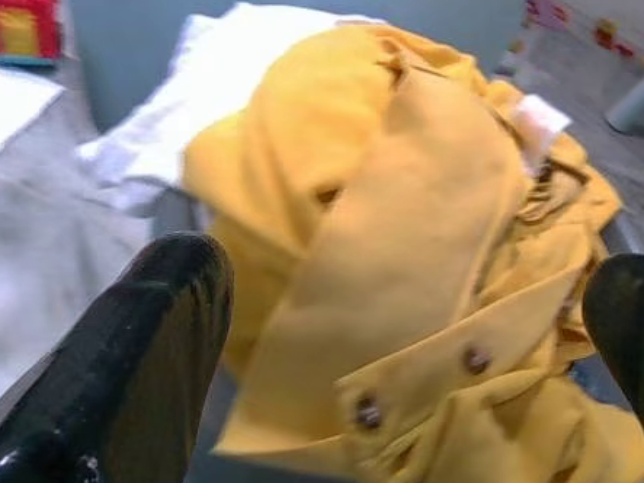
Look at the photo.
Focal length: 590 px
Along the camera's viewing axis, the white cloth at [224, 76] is 329mm out.
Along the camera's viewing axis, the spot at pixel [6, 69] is 1133mm out.
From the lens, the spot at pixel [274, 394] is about 244mm away.
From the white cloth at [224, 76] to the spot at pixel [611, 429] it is 265mm.
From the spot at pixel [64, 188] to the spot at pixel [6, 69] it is 286mm.
